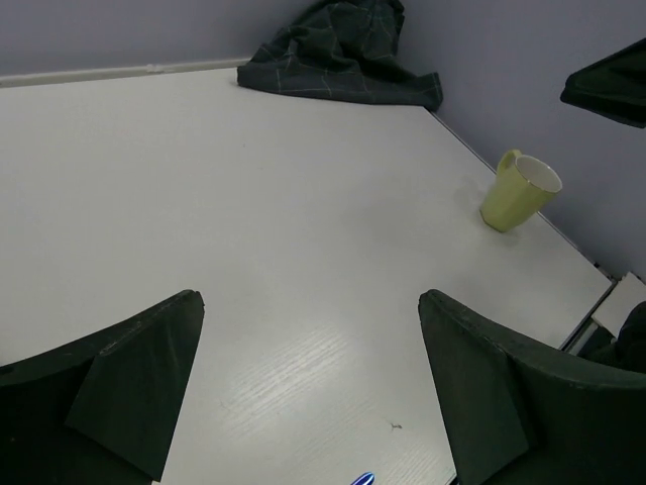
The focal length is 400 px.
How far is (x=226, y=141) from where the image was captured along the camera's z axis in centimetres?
58.9

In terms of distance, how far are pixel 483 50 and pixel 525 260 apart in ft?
1.43

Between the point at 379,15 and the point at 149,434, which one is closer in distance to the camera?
the point at 149,434

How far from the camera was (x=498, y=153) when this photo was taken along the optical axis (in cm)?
82.9

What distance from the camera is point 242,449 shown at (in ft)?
1.18

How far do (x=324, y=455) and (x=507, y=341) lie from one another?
341 millimetres

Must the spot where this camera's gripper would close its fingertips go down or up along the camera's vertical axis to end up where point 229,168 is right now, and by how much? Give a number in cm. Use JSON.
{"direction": "up", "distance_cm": 13.0}

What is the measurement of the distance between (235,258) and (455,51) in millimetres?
670

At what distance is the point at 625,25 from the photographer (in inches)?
24.17

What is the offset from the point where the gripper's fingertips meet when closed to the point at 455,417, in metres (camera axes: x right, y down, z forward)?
(0.041, 0.030, -0.042)

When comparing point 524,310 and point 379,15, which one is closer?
point 524,310

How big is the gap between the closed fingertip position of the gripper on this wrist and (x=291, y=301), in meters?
0.32

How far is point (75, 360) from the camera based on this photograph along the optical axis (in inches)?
3.09

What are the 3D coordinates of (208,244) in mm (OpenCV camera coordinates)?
(-141, -5, 474)

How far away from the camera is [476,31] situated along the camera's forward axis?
78.0 centimetres

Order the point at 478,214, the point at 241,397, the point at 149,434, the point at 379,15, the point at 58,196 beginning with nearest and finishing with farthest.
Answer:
the point at 149,434, the point at 241,397, the point at 58,196, the point at 478,214, the point at 379,15

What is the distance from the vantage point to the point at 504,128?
0.80 meters

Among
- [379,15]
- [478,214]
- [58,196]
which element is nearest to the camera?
[58,196]

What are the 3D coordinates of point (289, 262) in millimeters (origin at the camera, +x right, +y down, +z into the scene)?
(-46, 18, 497)

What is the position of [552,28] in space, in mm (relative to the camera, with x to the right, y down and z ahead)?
(396, -383, 683)

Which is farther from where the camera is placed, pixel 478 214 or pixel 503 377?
pixel 478 214

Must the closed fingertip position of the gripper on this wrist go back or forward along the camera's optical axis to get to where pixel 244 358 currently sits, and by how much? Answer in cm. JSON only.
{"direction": "forward", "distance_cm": 25.8}

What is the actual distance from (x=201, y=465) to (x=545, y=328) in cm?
49.3

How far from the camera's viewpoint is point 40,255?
1.314 feet

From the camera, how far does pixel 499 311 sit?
564 mm

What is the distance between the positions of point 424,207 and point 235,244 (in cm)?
32.3

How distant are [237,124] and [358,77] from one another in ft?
1.04
